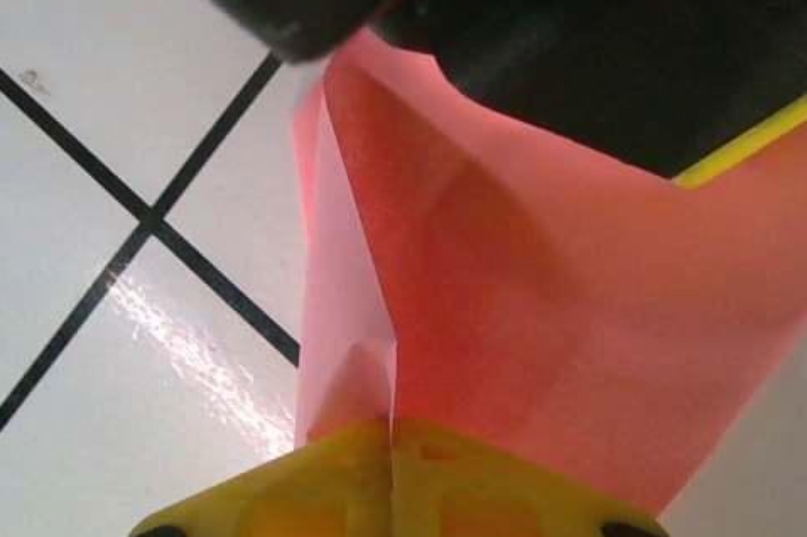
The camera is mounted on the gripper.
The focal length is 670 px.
If the hand keeps moving straight where it points, how far until the fingertips are level with the pink paper located at [590, 313]? Answer in centimeters. Just the number. Answer: 3.4
Lateral offset, tool tip to the pink paper located at [590, 313]? Answer in centimeters. Answer: right by 3.8
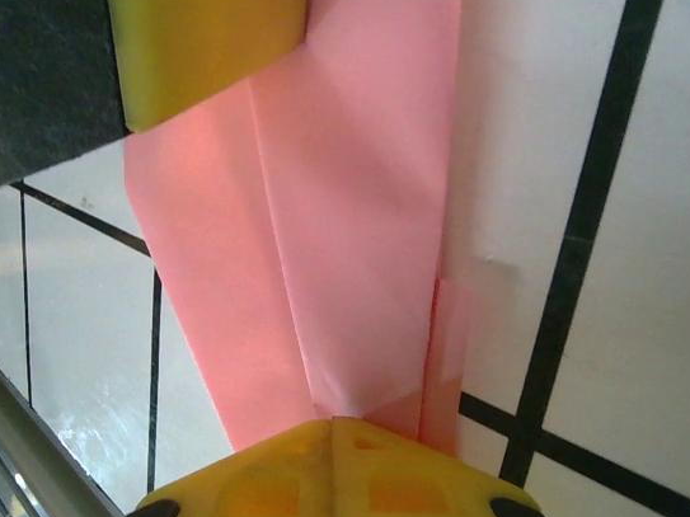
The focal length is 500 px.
If the hand keeps moving straight where it points, how far until the fingertips are level with the pink paper located at [287, 198]? Answer in centimeters. Just the number. Answer: 1.7
Lateral offset, tool tip to the pink paper located at [287, 198]? Answer in centimeters. Answer: left by 0.8
